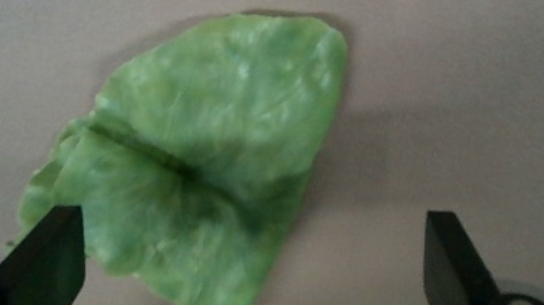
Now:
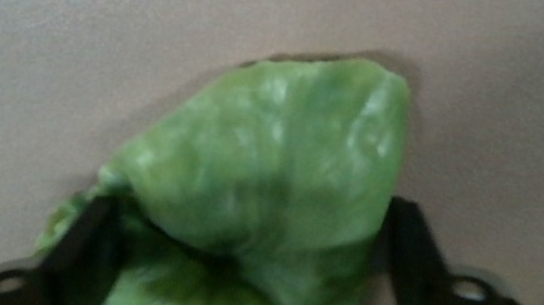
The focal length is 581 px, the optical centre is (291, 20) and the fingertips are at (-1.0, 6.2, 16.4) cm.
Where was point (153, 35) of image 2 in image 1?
out of view
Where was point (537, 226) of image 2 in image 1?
[442, 160]
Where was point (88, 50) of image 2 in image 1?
out of view
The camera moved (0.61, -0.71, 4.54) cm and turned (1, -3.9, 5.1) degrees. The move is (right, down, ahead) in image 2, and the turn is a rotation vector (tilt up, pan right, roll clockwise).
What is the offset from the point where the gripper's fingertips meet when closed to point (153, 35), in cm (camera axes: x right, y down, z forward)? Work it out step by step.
In image 1: out of view, so can't triangulate
Depth by eye ≈ 14.4 cm
Right of the camera = (x − centre x) × depth ÷ focal length = (153 − 291) × 14.4 ÷ 581 = -3.4 cm
Down from the camera = (y − centre y) × depth ÷ focal length = (35 − 20) × 14.4 ÷ 581 = 0.4 cm
Offset = (right, down, depth) − fingertips = (-3.4, 0.4, 14.4) − (-1.0, 6.2, 16.4) = (-2.4, -5.8, -2.0) cm
Between the fingers? no
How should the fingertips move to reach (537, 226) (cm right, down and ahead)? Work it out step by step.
In image 1: (442, 160)
Lens distortion: small
With the camera's turn undone = (442, 160) rotated by (-1, 3.9, -5.1) degrees = (498, 158)
Disparity in y = 158 − 226 = -68 px
Pixels from centre = 158 − 20 = 138 px
Depth = (focal length × move down − pixels from centre × move ahead) ÷ disparity = (581 × (-0.71) − 138 × 4.54) ÷ (-68) = (-412.51 − 626.52) ÷ (-68) = -1039.03 ÷ (-68) = 15.3 cm
Right of the camera = (x − centre x) × depth ÷ focal length = (537 − 291) × 15.3 ÷ 581 = 6.5 cm
Down from the camera = (y − centre y) × depth ÷ focal length = (226 − 20) × 15.3 ÷ 581 = 5.4 cm
Offset = (right, down, depth) − fingertips = (6.5, 5.4, 15.3) − (-1.0, 6.2, 16.4) = (7.5, -0.8, -1.1) cm
Between the fingers? no
